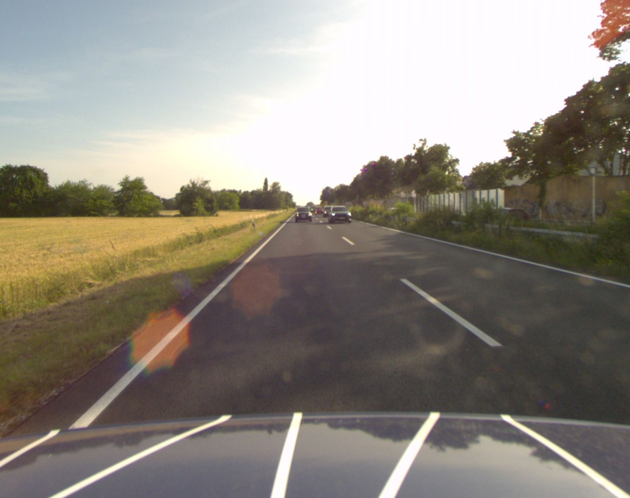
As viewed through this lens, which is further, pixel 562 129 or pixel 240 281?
pixel 562 129

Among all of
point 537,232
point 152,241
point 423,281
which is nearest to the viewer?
point 423,281

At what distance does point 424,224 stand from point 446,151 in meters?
60.9

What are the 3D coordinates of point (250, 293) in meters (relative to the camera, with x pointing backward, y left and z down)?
(-8.13, 1.31, 0.85)

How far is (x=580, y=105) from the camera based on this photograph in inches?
1173

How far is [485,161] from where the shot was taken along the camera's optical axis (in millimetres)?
53592

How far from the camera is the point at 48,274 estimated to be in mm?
11861

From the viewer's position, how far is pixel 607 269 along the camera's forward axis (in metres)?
8.96

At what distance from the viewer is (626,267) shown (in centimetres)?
908

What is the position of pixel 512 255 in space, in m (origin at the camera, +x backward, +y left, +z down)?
(-12.34, -5.83, 0.14)

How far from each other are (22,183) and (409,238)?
83156 mm

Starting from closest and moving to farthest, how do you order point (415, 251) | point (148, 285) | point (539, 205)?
point (148, 285) < point (415, 251) < point (539, 205)

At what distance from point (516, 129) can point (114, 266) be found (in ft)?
132

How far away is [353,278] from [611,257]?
548cm

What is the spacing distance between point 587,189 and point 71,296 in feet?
101

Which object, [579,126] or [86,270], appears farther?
[579,126]

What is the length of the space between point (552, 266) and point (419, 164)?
69759mm

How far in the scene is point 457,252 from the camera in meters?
13.7

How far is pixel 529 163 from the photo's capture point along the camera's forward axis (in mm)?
38811

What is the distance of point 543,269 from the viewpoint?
34.1 ft

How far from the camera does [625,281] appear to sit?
8.34 meters

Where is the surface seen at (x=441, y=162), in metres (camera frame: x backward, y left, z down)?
(-79.57, -24.74, -17.20)

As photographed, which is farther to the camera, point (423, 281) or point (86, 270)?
point (86, 270)
